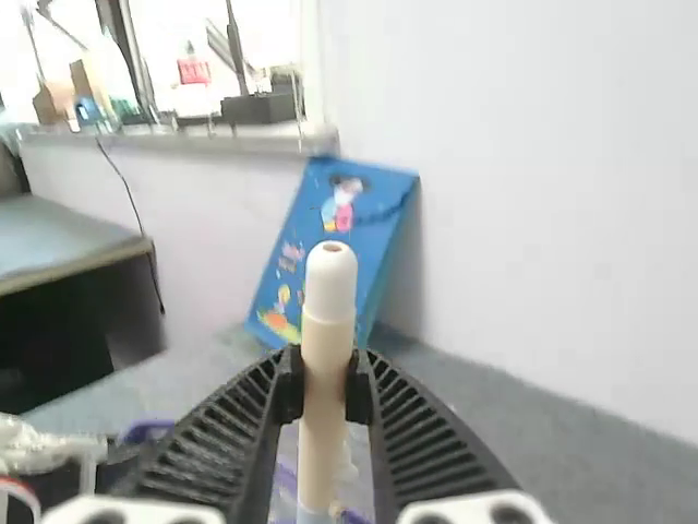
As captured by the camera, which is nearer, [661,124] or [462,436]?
[462,436]

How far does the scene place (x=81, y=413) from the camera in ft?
1.891

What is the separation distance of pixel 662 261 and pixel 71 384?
136.1cm

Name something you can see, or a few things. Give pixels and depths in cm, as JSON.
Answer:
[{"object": "cream pen", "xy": [328, 296], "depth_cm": 11.3}]

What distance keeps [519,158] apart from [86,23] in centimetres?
176.5

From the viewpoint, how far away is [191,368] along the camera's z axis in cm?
64.6

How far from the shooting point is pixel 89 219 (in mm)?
1493

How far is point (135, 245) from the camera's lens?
1.233m

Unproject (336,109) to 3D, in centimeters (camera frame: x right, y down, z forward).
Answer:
(-3.1, -20.6, 66.3)

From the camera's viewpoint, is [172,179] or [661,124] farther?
[172,179]

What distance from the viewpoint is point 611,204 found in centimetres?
45.5

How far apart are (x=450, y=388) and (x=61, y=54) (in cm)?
207.4

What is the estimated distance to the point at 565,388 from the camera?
21.11 inches

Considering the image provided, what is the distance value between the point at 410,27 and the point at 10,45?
7.437ft

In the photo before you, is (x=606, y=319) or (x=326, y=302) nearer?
(x=326, y=302)

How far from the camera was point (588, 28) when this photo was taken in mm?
428

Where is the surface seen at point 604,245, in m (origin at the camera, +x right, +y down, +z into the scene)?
(0.233, -0.017, 0.469)

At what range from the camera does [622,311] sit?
18.65 inches
